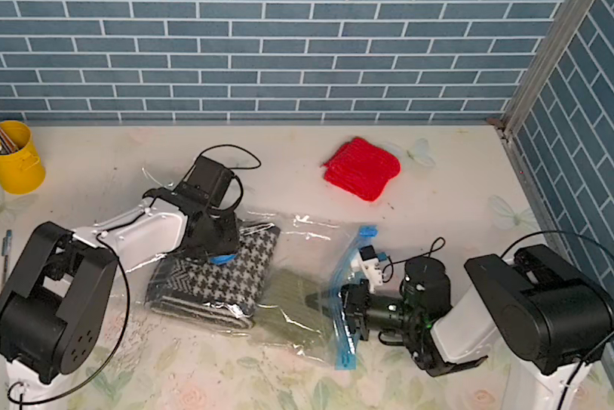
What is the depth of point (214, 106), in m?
1.24
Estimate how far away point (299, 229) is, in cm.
103.4
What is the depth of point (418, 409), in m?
0.85
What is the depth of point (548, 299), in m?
0.55
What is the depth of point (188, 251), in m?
0.91
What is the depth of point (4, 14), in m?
1.05
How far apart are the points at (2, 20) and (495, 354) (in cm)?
106.3
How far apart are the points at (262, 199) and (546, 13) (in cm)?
65.2
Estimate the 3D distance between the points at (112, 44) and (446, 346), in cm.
79.8
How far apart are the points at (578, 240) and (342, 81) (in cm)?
54.5
